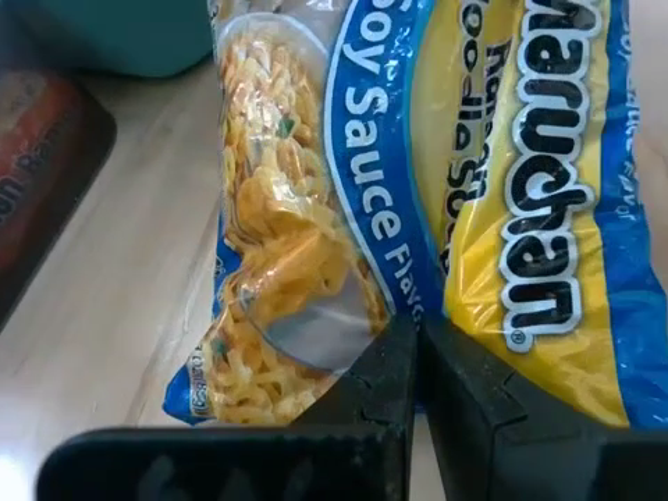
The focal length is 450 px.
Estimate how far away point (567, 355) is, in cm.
7.9
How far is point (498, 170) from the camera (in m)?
0.088
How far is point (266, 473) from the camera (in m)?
0.036
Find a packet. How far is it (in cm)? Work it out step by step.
Position in the image: (430, 118)
Endpoints: (221, 213), (643, 213)
Span in the image = 643 − 221 = 422 px
True span ≈ 9.0 cm
Distance = focal length × true span / span in the image = 450 × 9.0 / 422 = 9.6 cm
